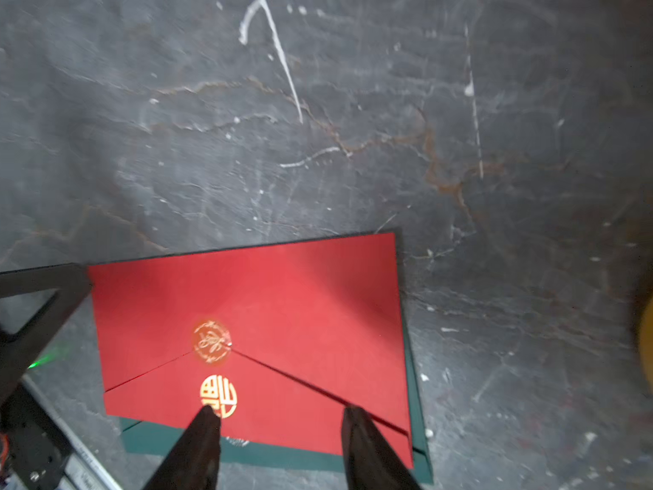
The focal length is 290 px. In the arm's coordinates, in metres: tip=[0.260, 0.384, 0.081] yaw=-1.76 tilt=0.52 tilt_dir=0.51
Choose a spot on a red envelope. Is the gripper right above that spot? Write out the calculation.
Red envelope: at (264, 332)
Going straight down, the gripper lands at: (327, 348)
Gap right in the image ~ -0.038 m
Gap up in the image ~ 0.004 m
Image right, in the arm's axes = (cos(yaw), sin(yaw)) = (cos(-1.76), sin(-1.76)) = (-0.188, -0.982)
Image up, in the arm's axes = (-sin(yaw), cos(yaw)) = (0.982, -0.188)
Move = gap right * image right + gap up * image up = -0.038 * (-0.188, -0.982) + 0.004 * (0.982, -0.188) = (0.011, 0.037) m
Target = tip + move = (0.260, 0.384) + (0.011, 0.037) = (0.271, 0.421) m
Distance to move = sqrt(0.011**2 + 0.037**2) = 0.039 m
Lined up (within 0.02 m)? 0.039 >= 0.02, so no
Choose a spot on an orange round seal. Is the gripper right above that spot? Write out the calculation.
Orange round seal: at (210, 335)
Going straight down, the gripper lands at: (327, 348)
Gap right in the image ~ -0.075 m
Gap up in the image ~ -0.003 m
Image right, in the arm's axes = (cos(yaw), sin(yaw)) = (cos(-1.76), sin(-1.76)) = (-0.188, -0.982)
Image up, in the arm's axes = (-sin(yaw), cos(yaw)) = (0.982, -0.188)
Move = gap right * image right + gap up * image up = -0.075 * (-0.188, -0.982) + (-0.003) * (0.982, -0.188) = (0.011, 0.074) m
Target = tip + move = (0.260, 0.384) + (0.011, 0.074) = (0.271, 0.458) m
Distance to move = sqrt(0.011**2 + 0.074**2) = 0.075 m
Lined up (within 0.02 m)? 0.075 >= 0.02, so no
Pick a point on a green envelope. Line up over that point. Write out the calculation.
Green envelope: at (148, 438)
Going straight down, the gripper lands at: (327, 348)
Gap right in the image ~ -0.133 m
Gap up in the image ~ -0.085 m
Image right, in the arm's axes = (cos(yaw), sin(yaw)) = (cos(-1.76), sin(-1.76)) = (-0.188, -0.982)
Image up, in the arm's axes = (-sin(yaw), cos(yaw)) = (0.982, -0.188)
Move = gap right * image right + gap up * image up = -0.133 * (-0.188, -0.982) + (-0.085) * (0.982, -0.188) = (-0.058, 0.147) m
Target = tip + move = (0.260, 0.384) + (-0.058, 0.147) = (0.202, 0.531) m
Distance to move = sqrt((-0.058)**2 + 0.147**2) = 0.158 m
Lined up before moving (within 0.02 m)? 0.158 >= 0.02, so no
